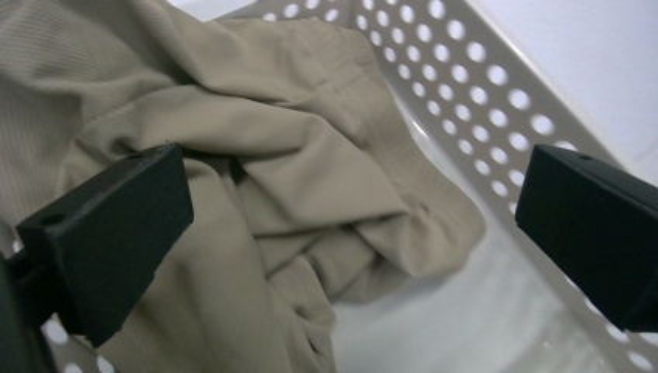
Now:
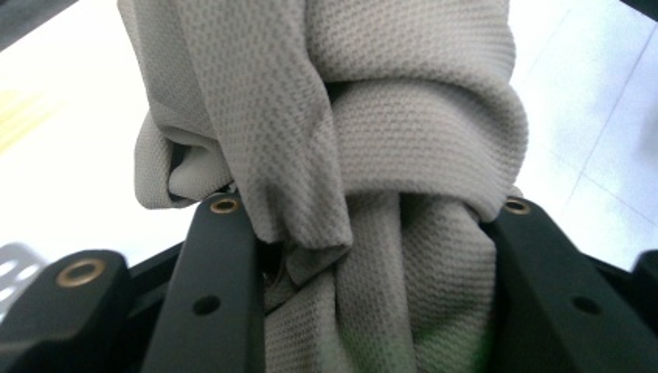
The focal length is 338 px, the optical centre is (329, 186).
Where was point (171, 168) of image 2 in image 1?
out of view
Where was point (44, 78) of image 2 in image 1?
out of view
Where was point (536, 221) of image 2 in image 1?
on the gripper
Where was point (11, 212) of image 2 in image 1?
out of view
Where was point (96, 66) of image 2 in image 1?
out of view
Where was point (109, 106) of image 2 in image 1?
out of view
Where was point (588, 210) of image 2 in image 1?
out of view
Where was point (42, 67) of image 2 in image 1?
out of view
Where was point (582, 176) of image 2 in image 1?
out of view
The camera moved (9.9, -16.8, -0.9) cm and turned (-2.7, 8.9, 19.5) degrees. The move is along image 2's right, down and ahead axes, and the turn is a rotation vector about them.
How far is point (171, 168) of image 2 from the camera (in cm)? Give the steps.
In image 1: out of view, so can't triangulate
Depth by eye ~ 9.9 cm
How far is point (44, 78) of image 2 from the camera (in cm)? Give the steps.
In image 1: out of view, so can't triangulate
Depth by eye ~ 27.0 cm
